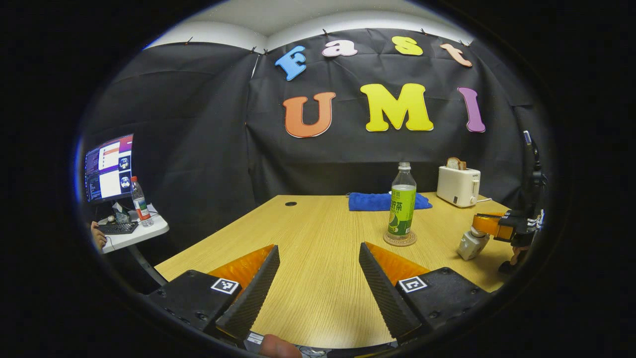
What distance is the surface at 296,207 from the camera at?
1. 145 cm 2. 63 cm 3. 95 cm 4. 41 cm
2.
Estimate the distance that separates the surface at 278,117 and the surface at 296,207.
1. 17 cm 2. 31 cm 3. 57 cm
3.
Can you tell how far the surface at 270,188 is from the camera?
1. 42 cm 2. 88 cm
2.
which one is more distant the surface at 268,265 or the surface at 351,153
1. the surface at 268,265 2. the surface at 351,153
2.
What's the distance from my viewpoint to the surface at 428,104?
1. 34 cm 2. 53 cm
2.
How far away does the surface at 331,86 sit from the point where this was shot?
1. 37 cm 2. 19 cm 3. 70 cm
3.
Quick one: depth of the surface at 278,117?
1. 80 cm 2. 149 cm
1.
